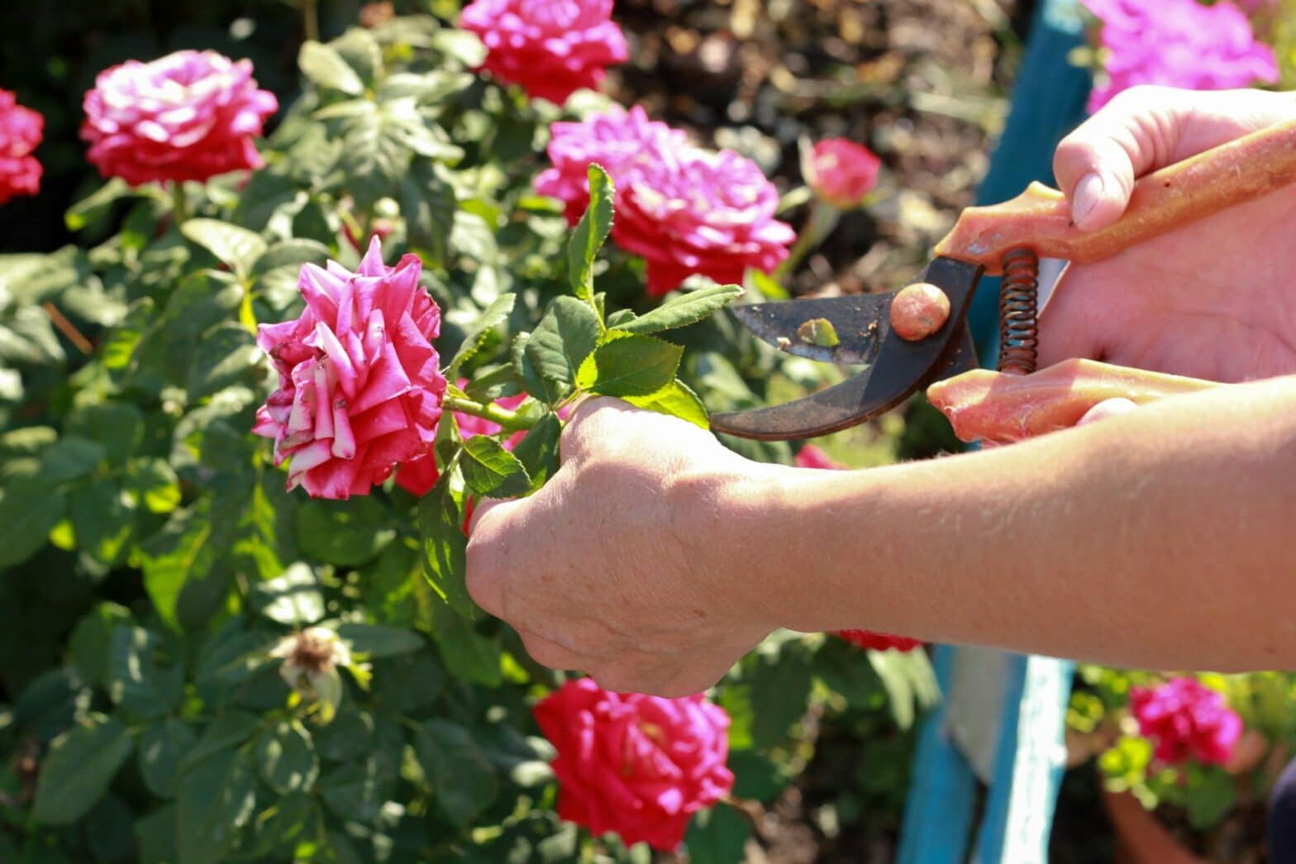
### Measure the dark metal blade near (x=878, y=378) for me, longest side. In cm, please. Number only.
8.8

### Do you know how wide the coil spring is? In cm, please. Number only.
1.2

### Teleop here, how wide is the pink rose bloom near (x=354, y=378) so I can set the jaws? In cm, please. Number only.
7.0

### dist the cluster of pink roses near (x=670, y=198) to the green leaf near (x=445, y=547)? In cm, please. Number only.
18.2

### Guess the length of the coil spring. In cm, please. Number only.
3.9

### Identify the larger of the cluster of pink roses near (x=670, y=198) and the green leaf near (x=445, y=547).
cluster of pink roses

